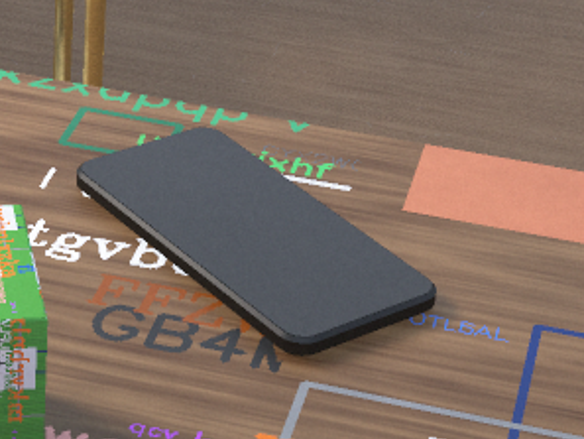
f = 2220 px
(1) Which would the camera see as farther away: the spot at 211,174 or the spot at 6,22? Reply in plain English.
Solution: For the spot at 211,174 versus the spot at 6,22, the deeper object is the spot at 6,22.
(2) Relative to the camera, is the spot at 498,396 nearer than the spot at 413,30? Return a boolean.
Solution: true
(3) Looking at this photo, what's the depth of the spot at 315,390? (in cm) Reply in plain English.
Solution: Measured from the camera, the spot at 315,390 is 79.3 centimeters away.
